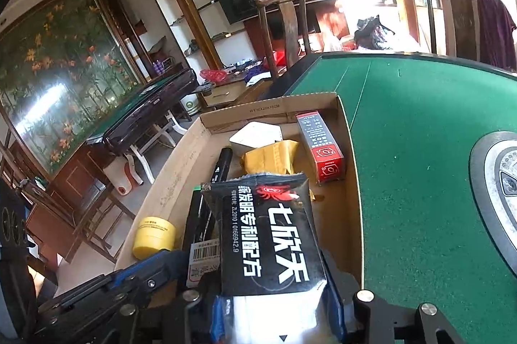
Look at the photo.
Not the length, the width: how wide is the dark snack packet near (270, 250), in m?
0.048 m or so.
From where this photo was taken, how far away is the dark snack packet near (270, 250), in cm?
Roughly 10.0 cm.
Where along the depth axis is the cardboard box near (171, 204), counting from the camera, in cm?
Approximately 24.5 cm.
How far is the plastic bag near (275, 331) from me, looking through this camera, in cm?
It's roughly 7.7 cm from the lens.
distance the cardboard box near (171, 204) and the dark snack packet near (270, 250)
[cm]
That's roughly 19.1 cm.
